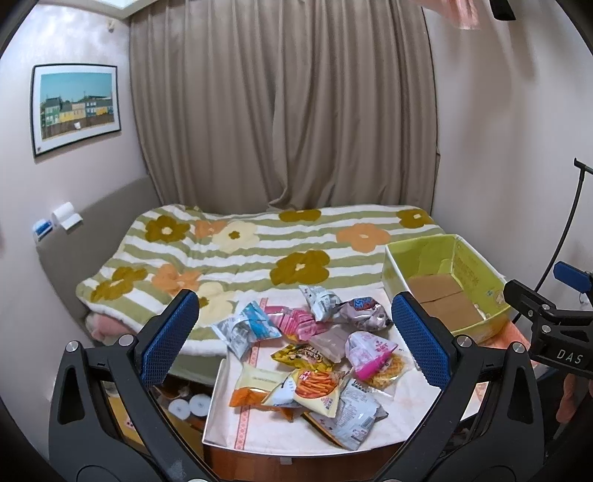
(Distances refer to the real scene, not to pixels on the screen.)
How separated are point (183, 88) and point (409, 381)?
191.5 centimetres

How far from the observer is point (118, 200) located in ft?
3.640

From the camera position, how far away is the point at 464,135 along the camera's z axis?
39.17 inches

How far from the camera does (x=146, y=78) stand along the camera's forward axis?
1.157 m

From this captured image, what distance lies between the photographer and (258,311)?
1.586ft

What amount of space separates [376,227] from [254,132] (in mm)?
996

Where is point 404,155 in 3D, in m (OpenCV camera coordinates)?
(0.782, -0.523, 1.471)

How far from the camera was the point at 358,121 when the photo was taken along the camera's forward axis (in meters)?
1.377

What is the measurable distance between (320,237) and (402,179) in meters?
0.856

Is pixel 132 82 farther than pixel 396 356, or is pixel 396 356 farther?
pixel 132 82

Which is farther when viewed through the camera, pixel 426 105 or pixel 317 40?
pixel 426 105

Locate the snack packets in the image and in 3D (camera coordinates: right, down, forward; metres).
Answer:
(311,356), at (0.028, 0.240, 0.377)

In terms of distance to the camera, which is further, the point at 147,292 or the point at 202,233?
the point at 202,233

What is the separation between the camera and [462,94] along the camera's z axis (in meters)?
0.906

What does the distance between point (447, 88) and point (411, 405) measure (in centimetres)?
161.4

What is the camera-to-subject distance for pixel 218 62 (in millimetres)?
1173

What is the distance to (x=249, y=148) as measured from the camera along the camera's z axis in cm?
147.7

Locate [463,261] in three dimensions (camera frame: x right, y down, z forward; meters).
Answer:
(0.468, 0.098, 0.516)
